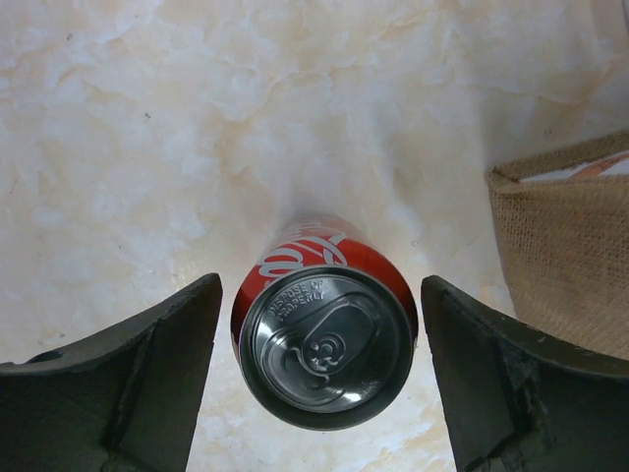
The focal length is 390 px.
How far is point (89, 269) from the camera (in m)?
0.229
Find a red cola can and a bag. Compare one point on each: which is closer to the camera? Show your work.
Red cola can: pixel (324, 315), depth ~ 11.6 cm
Bag: pixel (562, 223), depth ~ 17.7 cm
Depths: 11.6 < 17.7
Answer: red cola can
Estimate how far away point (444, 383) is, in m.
0.122
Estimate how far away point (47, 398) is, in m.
0.057
